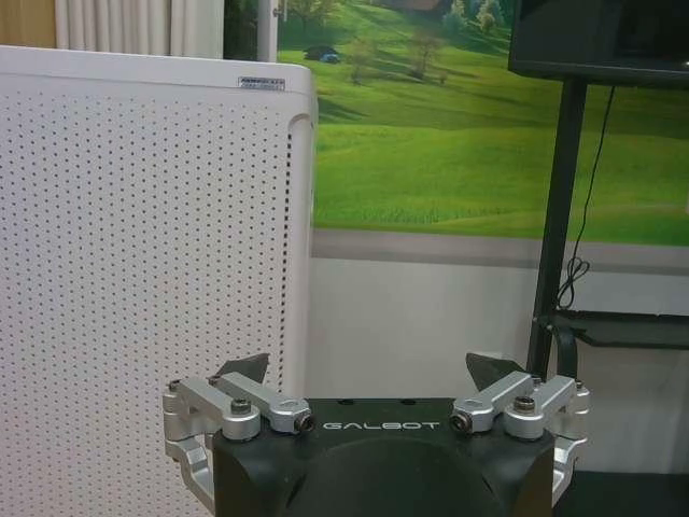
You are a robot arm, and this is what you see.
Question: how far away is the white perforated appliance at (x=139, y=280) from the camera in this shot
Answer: ~0.679m

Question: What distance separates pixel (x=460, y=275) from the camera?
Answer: ~1.216m

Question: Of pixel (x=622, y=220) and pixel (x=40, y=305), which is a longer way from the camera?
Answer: pixel (x=622, y=220)

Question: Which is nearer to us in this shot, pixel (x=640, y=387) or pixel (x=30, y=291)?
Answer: pixel (x=30, y=291)

